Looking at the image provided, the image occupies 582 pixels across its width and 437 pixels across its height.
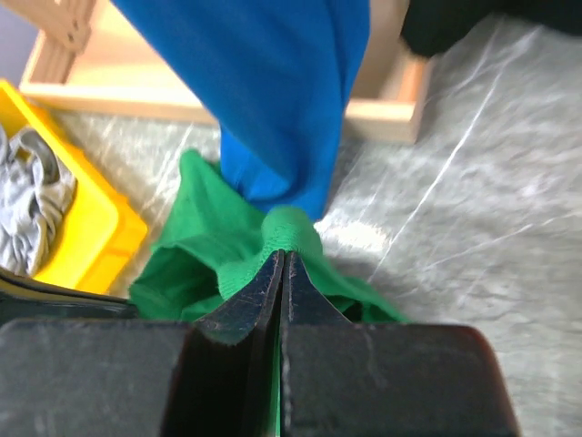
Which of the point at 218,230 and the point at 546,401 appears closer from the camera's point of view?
the point at 546,401

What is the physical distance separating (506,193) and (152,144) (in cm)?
41.5

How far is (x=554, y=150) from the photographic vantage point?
29.7cm

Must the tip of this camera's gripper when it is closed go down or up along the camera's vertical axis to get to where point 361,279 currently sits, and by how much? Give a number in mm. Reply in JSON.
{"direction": "down", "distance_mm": 39}

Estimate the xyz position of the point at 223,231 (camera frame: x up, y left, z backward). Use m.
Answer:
(-0.016, 0.078, -0.372)

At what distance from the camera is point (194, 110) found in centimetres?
40.8

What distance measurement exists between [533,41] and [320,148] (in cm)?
21.6

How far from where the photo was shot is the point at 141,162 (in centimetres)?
47.2

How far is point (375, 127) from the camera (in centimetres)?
32.4

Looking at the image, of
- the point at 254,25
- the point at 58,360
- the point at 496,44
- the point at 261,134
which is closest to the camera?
the point at 58,360

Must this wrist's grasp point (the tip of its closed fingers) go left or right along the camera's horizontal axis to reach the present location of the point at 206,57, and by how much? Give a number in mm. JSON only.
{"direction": "left", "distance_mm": 56}

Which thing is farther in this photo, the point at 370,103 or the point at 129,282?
the point at 129,282

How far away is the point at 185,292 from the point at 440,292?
0.21m

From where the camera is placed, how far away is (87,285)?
405mm

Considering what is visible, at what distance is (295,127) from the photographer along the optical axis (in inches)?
13.03

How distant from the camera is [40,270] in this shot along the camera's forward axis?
0.49m

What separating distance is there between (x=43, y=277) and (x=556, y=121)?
62.5 centimetres

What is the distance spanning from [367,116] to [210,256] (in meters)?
0.18

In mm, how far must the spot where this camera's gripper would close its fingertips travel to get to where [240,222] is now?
228

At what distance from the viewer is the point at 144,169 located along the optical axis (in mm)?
467

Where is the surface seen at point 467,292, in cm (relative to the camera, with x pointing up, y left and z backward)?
(-6.4, -14.3, -29.8)

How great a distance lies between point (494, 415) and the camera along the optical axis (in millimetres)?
29

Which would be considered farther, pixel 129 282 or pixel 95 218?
pixel 95 218

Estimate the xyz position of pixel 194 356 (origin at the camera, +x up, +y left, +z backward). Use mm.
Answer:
(-14, 11, -36)

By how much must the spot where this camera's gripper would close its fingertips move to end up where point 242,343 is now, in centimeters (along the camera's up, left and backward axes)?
(0.1, 0.2, 10.1)

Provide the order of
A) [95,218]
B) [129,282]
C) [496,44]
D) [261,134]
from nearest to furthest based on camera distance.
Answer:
[261,134] < [496,44] < [129,282] < [95,218]

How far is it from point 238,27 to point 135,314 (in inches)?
8.51
